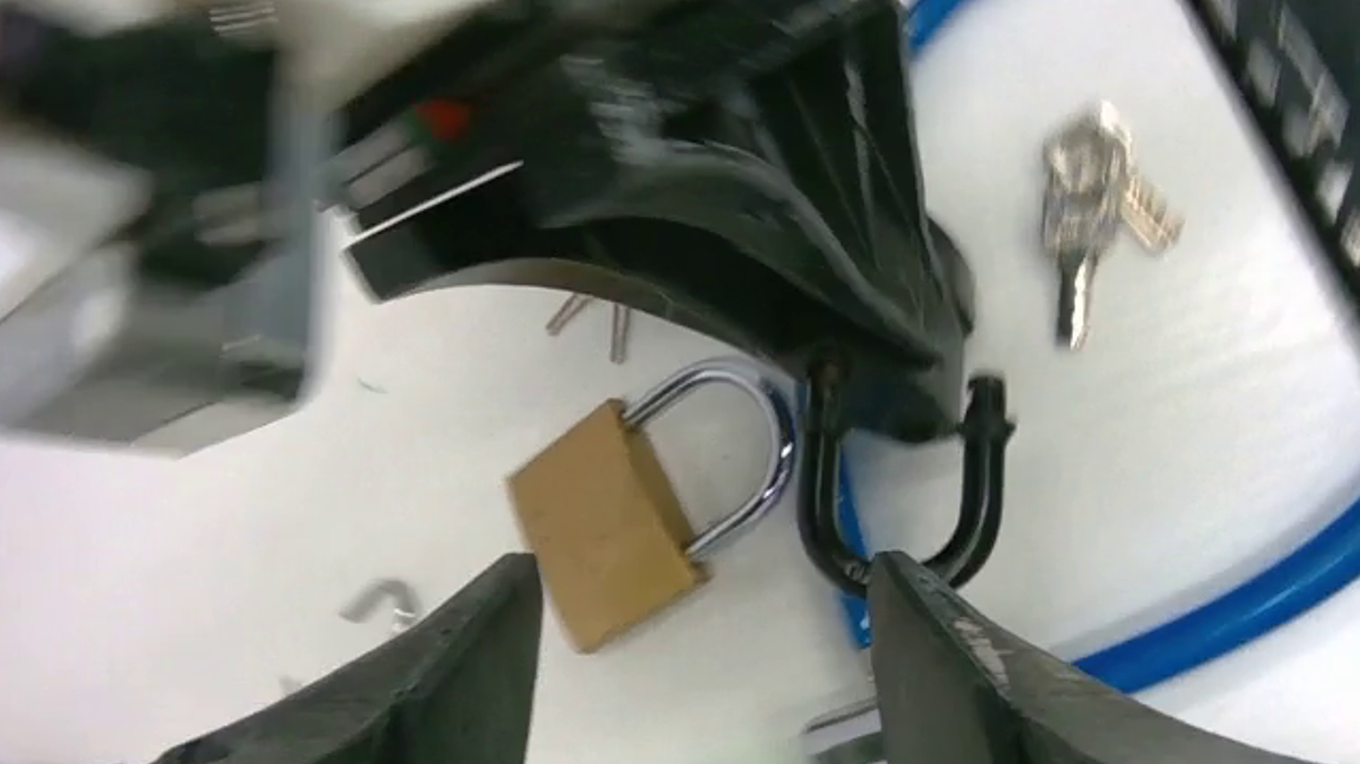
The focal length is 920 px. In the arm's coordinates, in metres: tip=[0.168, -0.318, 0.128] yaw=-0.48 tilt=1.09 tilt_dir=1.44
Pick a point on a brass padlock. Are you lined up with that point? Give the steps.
Brass padlock: pixel (620, 550)
Where the gripper would land if it went straight down: (836, 565)
Error right in the image ≈ -0.098 m
Error up in the image ≈ 0.003 m
Image right, in the arm's axes = (cos(yaw), sin(yaw)) = (cos(-0.48), sin(-0.48)) = (0.887, -0.462)
Image up, in the arm's axes = (-sin(yaw), cos(yaw)) = (0.462, 0.887)
Move = error right * image right + error up * image up = -0.098 * (0.887, -0.462) + 0.003 * (0.462, 0.887) = (-0.086, 0.048) m
Goal = tip + move = (0.168, -0.318) + (-0.086, 0.048) = (0.082, -0.270) m
Distance to move = sqrt((-0.086)^2 + 0.048^2) = 0.098 m
Lined up (within 0.02 m)? 0.098 >= 0.02, so no
